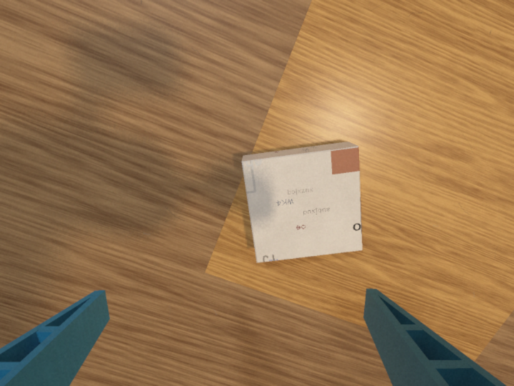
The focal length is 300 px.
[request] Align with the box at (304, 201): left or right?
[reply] right
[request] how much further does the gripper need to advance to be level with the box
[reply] 0.109 metres
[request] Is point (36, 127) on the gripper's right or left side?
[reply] left
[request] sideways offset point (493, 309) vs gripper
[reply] right: 0.231 metres
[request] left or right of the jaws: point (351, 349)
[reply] right
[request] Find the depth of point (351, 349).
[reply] 0.295 metres
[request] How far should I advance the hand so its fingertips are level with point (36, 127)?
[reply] 0.133 metres
